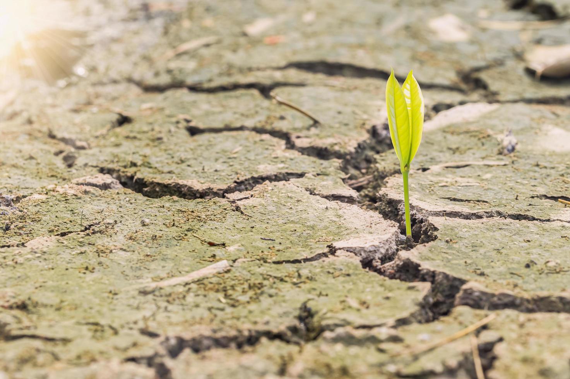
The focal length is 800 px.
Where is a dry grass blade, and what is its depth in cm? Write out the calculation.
Position in the image: (448, 338)
Opposite edges: (392, 355), (496, 316)
Size in the image = sqrt((496 - 392)^2 + (355 - 316)^2) = 111 px
Actual size: about 4.3 cm
Depth = focal length * actual size / size in the image = 800 * 4.3 / 111 = 31.0 cm
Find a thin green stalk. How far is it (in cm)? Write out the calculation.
Position in the image: (407, 202)
Opposite edges: (404, 169), (408, 236)
Size in the image = sqrt((408 - 404)^2 + (236 - 169)^2) = 67 px
Actual size: about 3.1 cm
Depth = focal length * actual size / size in the image = 800 * 3.1 / 67 = 37.0 cm
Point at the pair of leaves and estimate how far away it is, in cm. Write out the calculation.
Position in the image: (405, 117)
Opposite edges: (392, 69), (407, 169)
Size in the image = sqrt((407 - 392)^2 + (169 - 69)^2) = 101 px
Actual size: about 4.6 cm
Depth = focal length * actual size / size in the image = 800 * 4.6 / 101 = 36.4 cm
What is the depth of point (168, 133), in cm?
48.0
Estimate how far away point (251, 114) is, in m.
0.50
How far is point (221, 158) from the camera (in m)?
0.45
